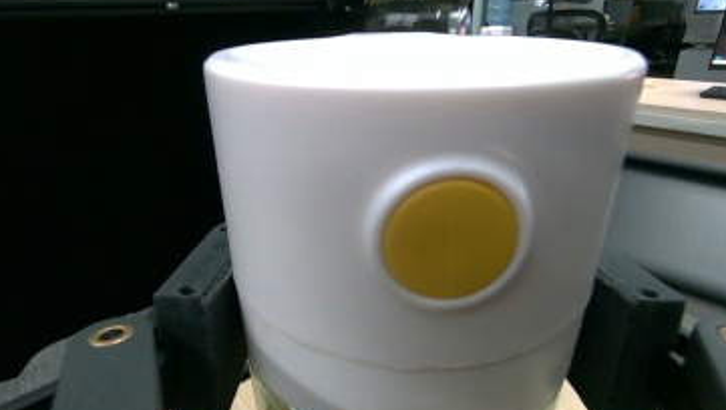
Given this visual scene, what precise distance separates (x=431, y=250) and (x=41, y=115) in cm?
128.7

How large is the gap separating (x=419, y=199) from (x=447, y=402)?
3.1 cm

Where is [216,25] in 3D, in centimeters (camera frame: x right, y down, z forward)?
(-42.9, -52.6, 127.6)

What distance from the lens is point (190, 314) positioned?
0.069m

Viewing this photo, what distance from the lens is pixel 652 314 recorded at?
0.230 feet

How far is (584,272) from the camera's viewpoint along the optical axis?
6.4 cm

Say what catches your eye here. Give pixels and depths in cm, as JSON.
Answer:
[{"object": "white lid", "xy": [425, 224], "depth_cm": 5.0}]

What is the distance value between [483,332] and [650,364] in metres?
0.037

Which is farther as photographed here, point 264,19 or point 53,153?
point 264,19

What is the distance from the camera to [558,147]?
0.164 feet

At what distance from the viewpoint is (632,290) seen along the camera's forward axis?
72 mm

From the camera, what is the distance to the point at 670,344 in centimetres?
7.2

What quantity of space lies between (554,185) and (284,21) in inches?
59.30

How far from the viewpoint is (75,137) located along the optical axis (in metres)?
1.102

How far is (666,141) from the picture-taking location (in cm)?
136.2

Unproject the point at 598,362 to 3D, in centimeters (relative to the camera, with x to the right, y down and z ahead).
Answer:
(4.1, 2.8, 7.7)

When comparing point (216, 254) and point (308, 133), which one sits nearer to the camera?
point (308, 133)
